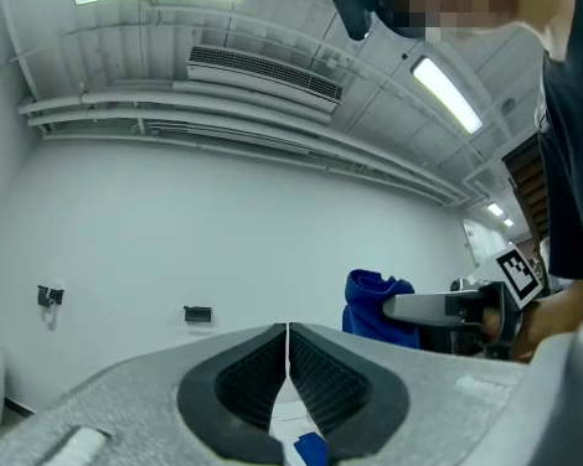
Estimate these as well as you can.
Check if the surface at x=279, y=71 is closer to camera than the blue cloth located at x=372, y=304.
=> No
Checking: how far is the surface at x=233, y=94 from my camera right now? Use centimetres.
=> Approximately 125.6 cm.
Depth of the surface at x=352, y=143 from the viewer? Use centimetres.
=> 168.2 cm, roughly.
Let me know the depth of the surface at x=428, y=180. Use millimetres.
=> About 2333 mm.
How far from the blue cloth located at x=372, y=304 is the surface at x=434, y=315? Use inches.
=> Approximately 2.4 in.
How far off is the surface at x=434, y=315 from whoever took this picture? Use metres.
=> The surface at x=434, y=315 sits about 0.143 m away.
